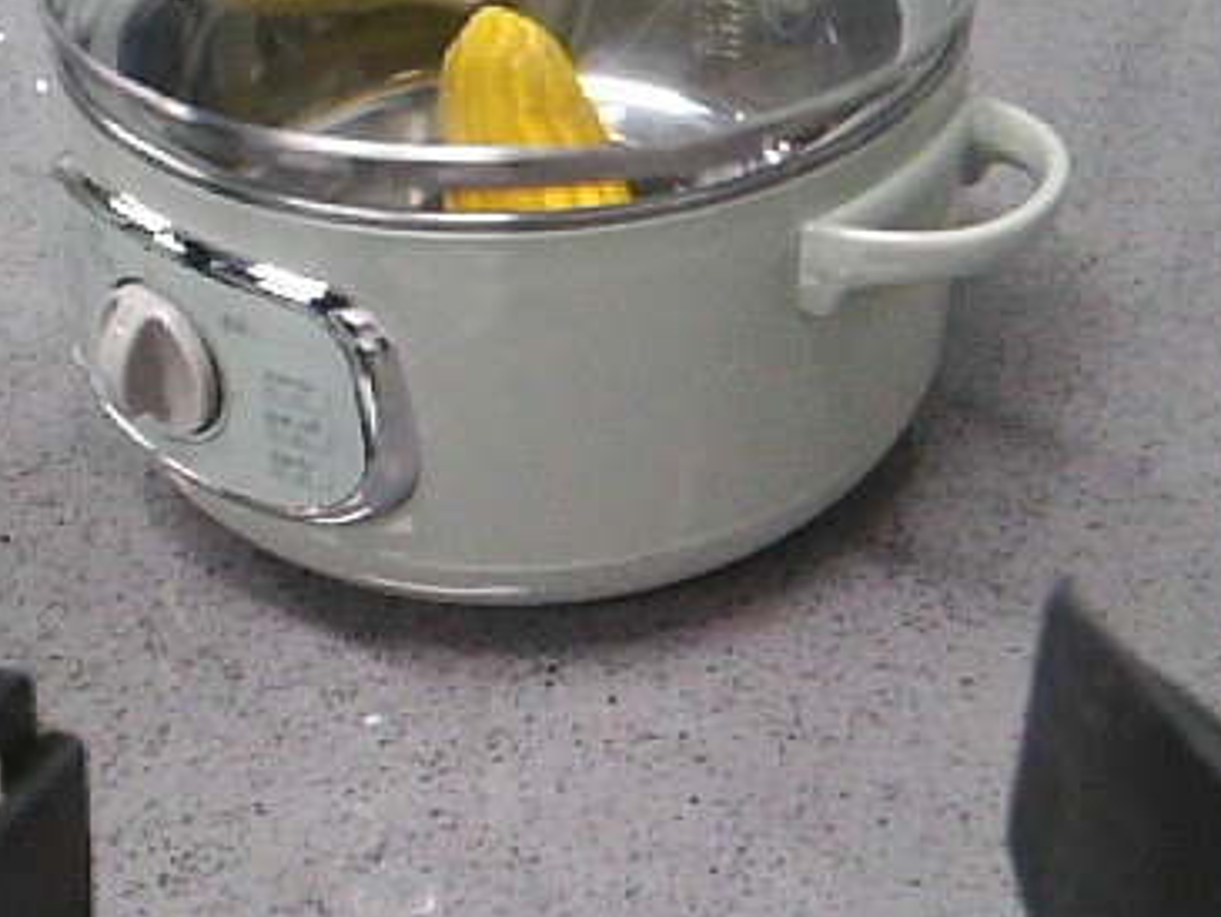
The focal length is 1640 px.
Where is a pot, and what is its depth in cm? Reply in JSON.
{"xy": [433, 399], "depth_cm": 36.5}
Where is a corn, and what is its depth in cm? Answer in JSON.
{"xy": [506, 95], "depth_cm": 45.9}
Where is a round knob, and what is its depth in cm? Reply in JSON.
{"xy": [158, 373], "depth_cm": 38.8}
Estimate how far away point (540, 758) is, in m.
0.40
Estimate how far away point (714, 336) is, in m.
0.37
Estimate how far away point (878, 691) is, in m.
0.41
